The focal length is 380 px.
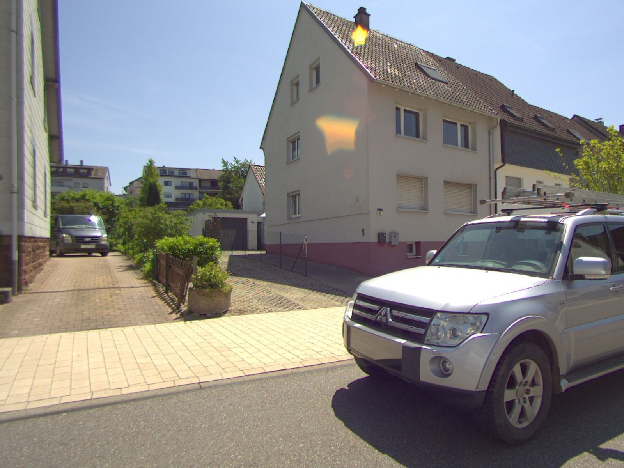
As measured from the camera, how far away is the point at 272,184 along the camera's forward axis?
21.2 m

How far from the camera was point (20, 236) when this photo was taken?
8836 millimetres

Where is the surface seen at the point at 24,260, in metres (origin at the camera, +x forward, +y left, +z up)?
(9.47, 6.71, -0.60)

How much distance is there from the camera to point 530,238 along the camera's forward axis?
5172mm

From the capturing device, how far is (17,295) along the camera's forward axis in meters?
8.19

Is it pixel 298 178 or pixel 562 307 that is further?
pixel 298 178

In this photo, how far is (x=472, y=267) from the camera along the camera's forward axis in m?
4.03

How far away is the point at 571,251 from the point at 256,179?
26.1 m

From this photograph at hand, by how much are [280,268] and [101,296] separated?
243 inches

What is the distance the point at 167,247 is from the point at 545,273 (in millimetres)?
9802

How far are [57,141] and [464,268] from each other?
720 inches

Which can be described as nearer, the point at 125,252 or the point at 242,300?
the point at 242,300

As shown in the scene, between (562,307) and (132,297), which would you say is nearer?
(562,307)

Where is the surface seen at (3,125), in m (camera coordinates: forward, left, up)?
(8.50, 6.44, 2.17)

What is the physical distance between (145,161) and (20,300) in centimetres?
8071

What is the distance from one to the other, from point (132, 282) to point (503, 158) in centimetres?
1578

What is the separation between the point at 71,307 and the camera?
7.41 m

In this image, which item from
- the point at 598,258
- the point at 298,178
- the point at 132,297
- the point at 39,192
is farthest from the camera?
the point at 298,178

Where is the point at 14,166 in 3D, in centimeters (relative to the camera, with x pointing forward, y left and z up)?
(860, 629, 138)

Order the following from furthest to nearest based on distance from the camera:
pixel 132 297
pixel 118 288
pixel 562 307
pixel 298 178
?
pixel 298 178 → pixel 118 288 → pixel 132 297 → pixel 562 307

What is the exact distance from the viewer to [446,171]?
15846 mm

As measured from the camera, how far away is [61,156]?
17659 millimetres

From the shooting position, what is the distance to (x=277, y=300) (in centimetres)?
895
